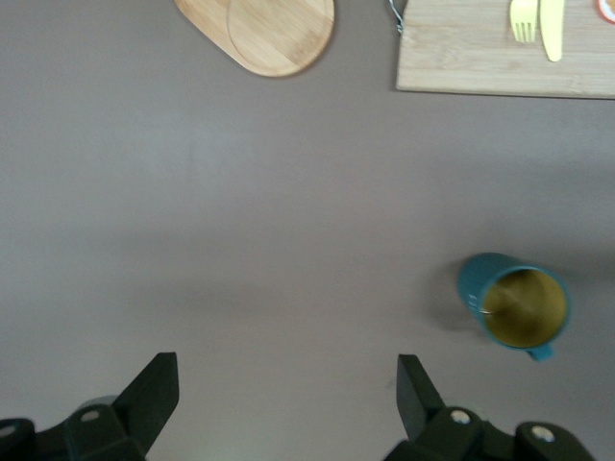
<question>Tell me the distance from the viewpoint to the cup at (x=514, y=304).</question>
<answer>Around 424 millimetres.</answer>
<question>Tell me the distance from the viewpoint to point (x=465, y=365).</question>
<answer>Around 457 millimetres.</answer>
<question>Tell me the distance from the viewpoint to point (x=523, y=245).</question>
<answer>Around 433 millimetres.</answer>
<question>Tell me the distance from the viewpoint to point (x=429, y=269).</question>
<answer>Around 451 millimetres.</answer>
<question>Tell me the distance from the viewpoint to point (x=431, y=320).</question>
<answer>Around 457 millimetres.</answer>
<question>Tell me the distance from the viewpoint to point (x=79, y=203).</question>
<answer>Around 506 millimetres.</answer>
